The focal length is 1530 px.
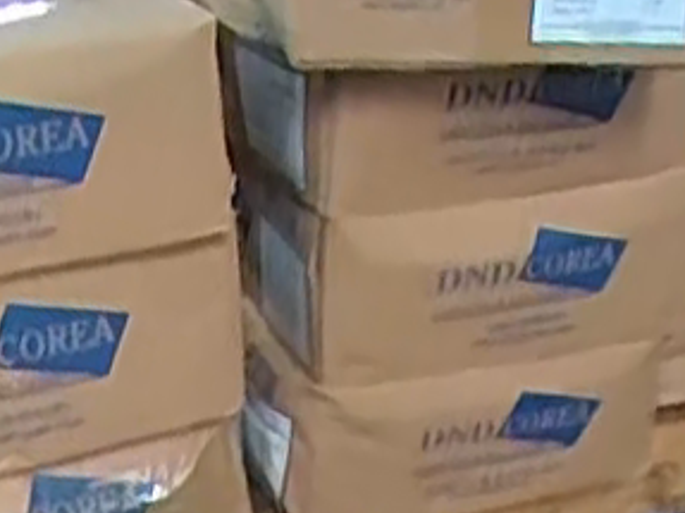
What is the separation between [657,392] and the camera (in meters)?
1.267

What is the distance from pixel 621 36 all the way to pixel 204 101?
254 millimetres

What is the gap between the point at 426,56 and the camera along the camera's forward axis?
906 millimetres

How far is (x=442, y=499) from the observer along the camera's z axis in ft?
3.752

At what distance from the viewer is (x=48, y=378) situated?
92.3 centimetres

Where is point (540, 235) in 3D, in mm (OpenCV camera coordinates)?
(137, -15, 1060)

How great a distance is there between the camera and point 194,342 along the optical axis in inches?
37.95

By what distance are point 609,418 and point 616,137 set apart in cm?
24.9

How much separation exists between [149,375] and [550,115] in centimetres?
31.2

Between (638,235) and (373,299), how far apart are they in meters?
0.233

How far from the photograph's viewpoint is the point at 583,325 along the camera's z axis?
43.96 inches

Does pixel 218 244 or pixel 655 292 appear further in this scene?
pixel 655 292

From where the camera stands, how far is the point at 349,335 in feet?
3.390

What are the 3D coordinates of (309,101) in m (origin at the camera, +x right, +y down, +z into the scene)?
(-0.021, -0.098, 0.965)

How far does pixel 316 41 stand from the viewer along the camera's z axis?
95.6 cm

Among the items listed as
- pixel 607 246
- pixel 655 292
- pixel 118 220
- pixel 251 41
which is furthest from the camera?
pixel 655 292

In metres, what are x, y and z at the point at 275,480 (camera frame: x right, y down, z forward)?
(-0.047, 0.158, 1.092)

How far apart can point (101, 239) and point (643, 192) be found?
42.9 centimetres

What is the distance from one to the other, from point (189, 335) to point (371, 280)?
0.437 feet

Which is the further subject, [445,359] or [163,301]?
[445,359]

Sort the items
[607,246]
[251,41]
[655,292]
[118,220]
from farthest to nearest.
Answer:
[655,292], [607,246], [251,41], [118,220]

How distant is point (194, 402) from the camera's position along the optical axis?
985 mm

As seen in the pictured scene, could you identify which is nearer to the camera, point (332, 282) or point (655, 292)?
point (332, 282)
